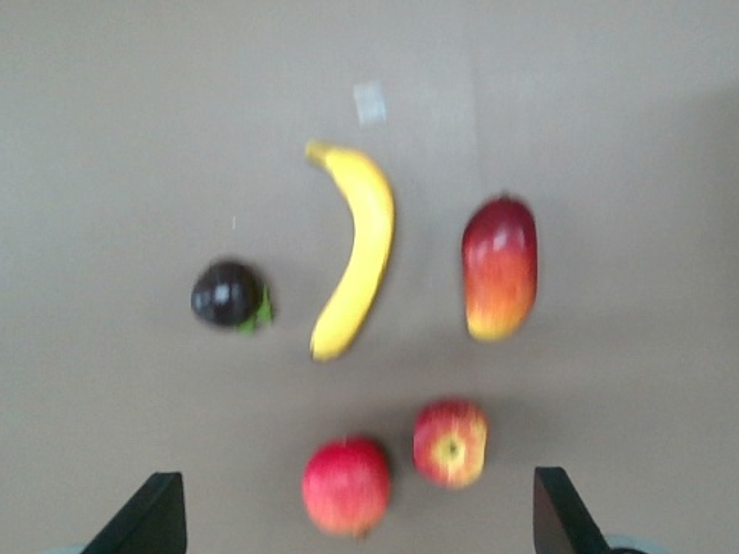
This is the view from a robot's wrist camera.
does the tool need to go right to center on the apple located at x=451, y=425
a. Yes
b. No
a. Yes
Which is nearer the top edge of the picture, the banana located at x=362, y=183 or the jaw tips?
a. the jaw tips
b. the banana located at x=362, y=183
b. the banana located at x=362, y=183
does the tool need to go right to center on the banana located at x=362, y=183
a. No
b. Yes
a. No
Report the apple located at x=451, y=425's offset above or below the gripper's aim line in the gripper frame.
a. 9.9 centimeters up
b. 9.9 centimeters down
b. 9.9 centimeters down
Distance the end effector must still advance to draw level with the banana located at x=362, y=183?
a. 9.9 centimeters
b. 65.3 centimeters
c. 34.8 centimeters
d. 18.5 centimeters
c. 34.8 centimeters
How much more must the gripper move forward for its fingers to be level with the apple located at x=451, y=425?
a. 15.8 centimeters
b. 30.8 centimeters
b. 30.8 centimeters
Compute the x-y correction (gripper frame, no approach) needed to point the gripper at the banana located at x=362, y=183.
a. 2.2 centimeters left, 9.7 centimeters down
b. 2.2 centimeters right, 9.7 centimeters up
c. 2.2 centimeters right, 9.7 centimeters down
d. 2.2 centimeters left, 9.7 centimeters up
d. 2.2 centimeters left, 9.7 centimeters up
